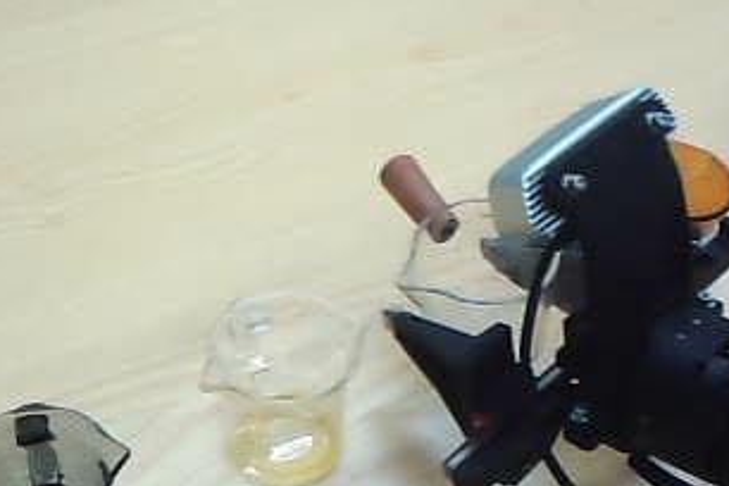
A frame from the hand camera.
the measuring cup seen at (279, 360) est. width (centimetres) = 6.4
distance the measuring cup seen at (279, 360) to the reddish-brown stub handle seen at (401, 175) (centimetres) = 10.2
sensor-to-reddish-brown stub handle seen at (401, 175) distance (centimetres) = 49.6
